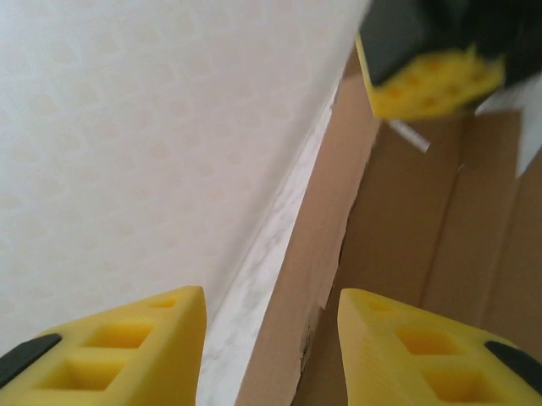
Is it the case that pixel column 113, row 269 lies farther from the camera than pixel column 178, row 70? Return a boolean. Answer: True
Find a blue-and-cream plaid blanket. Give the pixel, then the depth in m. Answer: I don't see any blue-and-cream plaid blanket in this image.
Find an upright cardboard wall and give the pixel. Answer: column 322, row 254
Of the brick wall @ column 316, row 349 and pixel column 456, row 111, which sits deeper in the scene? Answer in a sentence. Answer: I don't see the brick wall anywhere in the frame.
